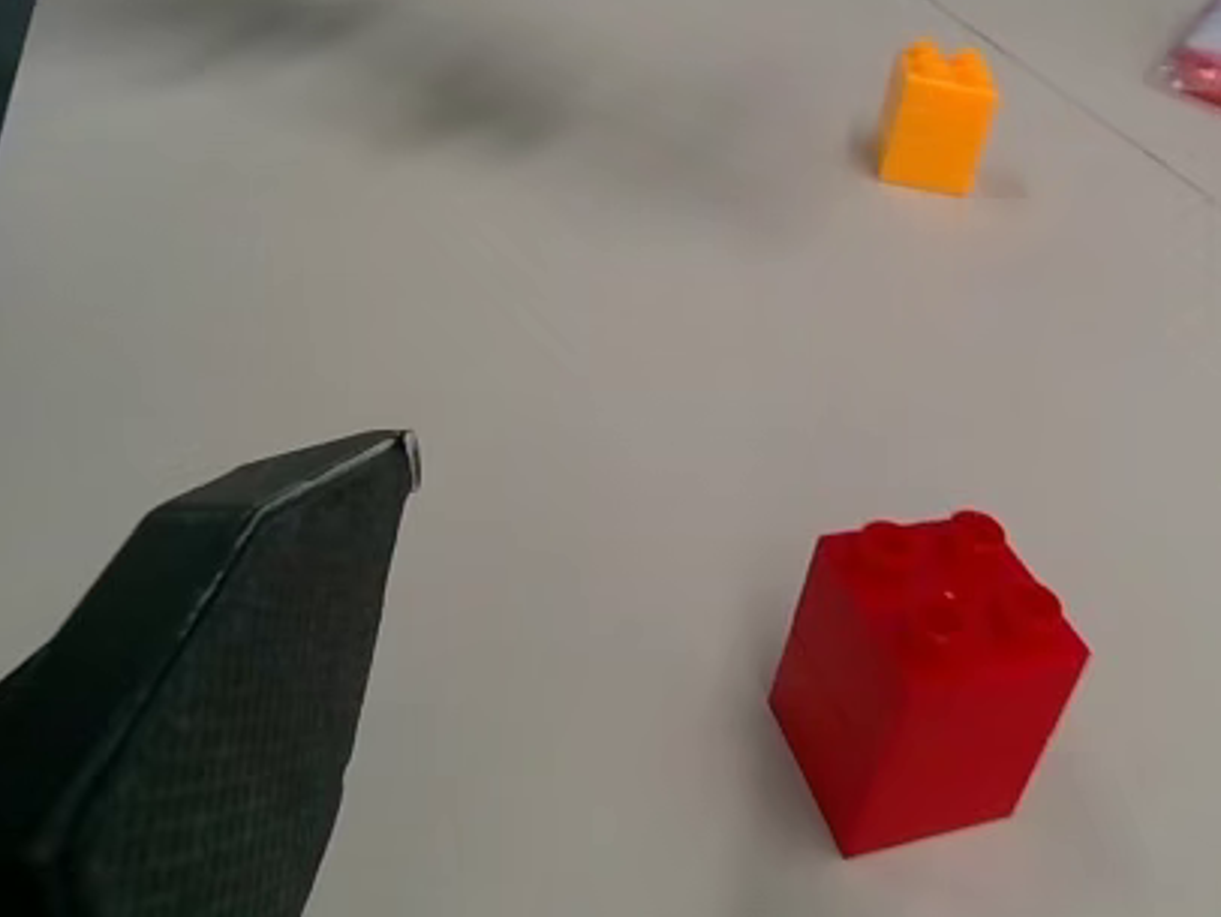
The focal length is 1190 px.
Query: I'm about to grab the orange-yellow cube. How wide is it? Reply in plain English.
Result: The breadth of the orange-yellow cube is about 3.5 cm.
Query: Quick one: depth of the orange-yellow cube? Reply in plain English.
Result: The photo places the orange-yellow cube at a depth of 37.8 cm.
